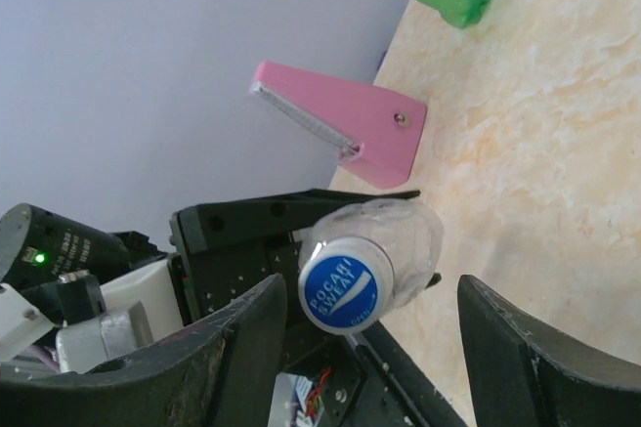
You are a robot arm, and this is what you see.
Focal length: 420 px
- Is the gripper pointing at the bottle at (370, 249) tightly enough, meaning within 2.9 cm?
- Yes
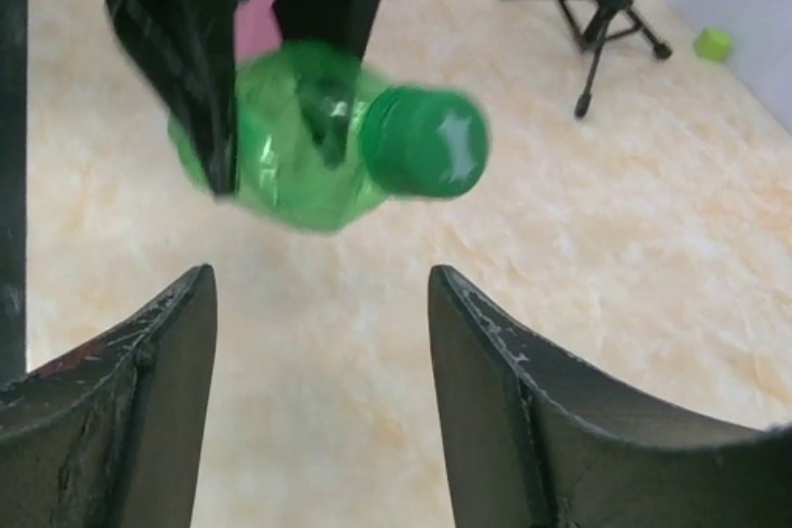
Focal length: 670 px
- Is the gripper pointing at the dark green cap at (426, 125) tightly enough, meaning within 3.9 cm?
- Yes
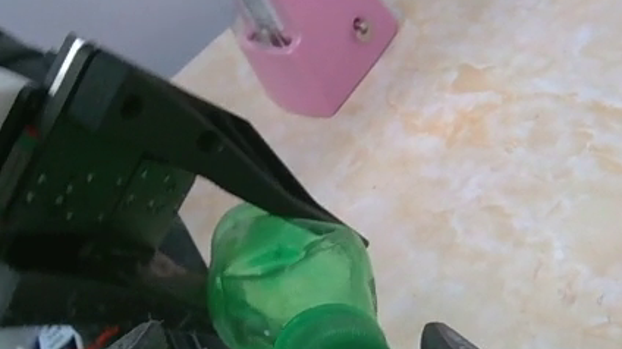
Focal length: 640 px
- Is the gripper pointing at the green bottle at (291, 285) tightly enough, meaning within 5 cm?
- Yes
